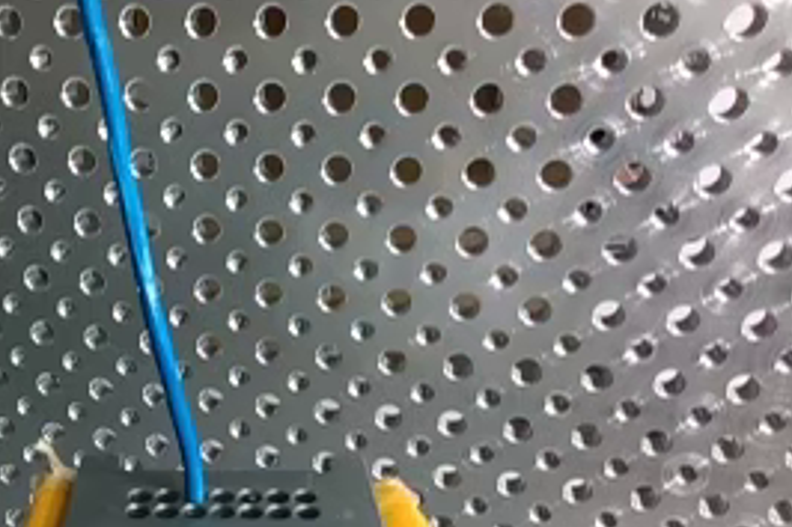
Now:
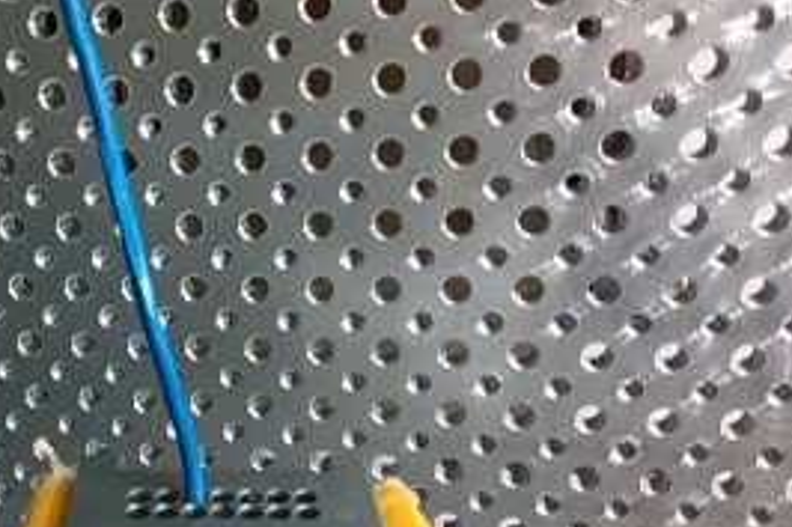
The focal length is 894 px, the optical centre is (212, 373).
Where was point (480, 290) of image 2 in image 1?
[497, 243]
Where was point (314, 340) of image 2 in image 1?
[325, 287]
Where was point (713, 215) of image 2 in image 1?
[736, 177]
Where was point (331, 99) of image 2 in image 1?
[362, 35]
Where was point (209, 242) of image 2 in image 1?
[225, 186]
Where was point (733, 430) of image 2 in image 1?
[739, 394]
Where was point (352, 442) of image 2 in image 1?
[357, 391]
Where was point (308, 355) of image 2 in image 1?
[318, 302]
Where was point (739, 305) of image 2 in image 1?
[755, 269]
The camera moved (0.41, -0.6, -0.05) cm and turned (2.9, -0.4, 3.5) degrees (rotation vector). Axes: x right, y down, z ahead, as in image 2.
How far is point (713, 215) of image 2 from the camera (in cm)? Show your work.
Match in image 1: (736, 177)
Lens distortion: small
Without the rotation = (736, 177) rotated by (-2.9, 0.4, -3.5) degrees = (727, 192)
Shift in y = 192 - 215 = -23 px
Pixels from centre = 192 - 373 = -181 px
Depth = (focal length × move down - pixels from centre × move ahead) / shift = (894 × (-0.6) - (-181) × (-0.05)) / (-23) = (-536.4 - 9.05) / (-23) = -545.45 / (-23) = 23.7 cm
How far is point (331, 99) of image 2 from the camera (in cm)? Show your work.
Match in image 1: (362, 35)
Lens distortion: small
Without the rotation = (362, 35) rotated by (-2.9, 0.4, -3.5) degrees = (346, 77)
Shift in y = 77 - 99 = -22 px
Pixels from centre = 77 - 373 = -296 px
Depth = (focal length × move down - pixels from centre × move ahead) / shift = (894 × (-0.6) - (-296) × (-0.05)) / (-22) = (-536.4 - 14.8) / (-22) = -551.2 / (-22) = 25.1 cm
